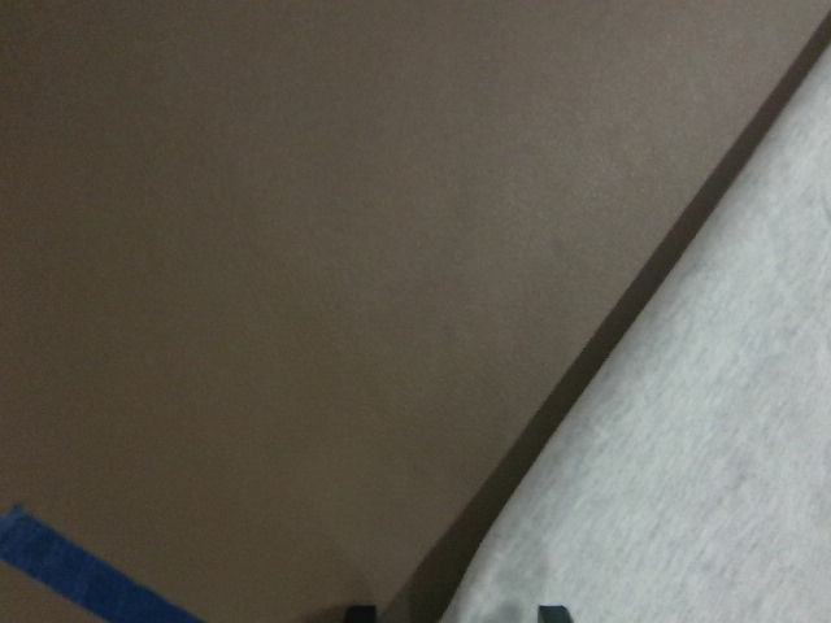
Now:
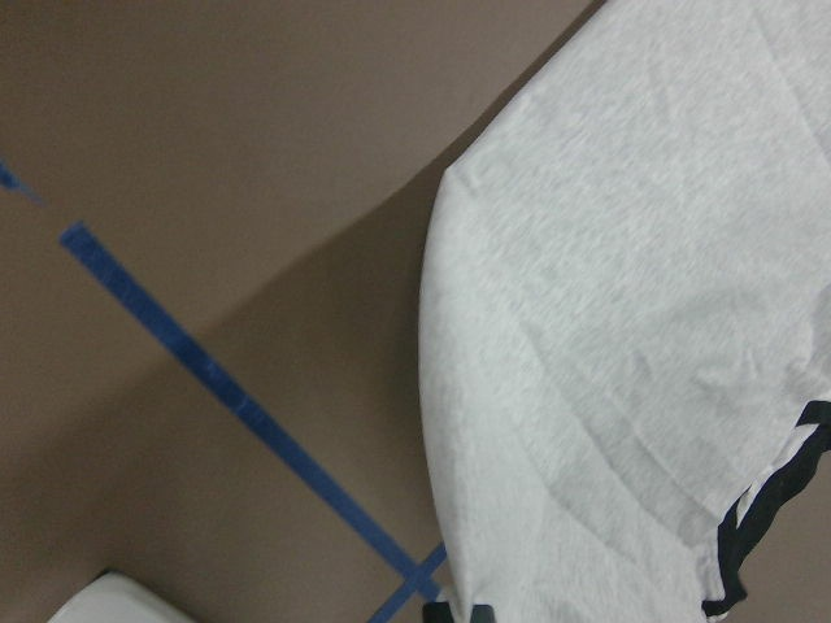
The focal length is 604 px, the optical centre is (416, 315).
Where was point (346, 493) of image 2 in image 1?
out of view
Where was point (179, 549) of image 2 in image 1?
out of view
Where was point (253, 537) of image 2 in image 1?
out of view
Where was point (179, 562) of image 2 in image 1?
out of view
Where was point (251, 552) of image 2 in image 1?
out of view
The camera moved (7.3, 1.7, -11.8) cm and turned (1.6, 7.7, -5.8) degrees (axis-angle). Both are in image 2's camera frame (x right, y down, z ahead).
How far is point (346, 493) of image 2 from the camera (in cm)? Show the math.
Same point in image 1: out of view, so can't triangulate
Depth by eye ≈ 29.2 cm
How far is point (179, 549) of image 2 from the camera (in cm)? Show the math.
Same point in image 1: out of view, so can't triangulate
Depth by eye ≈ 26.4 cm
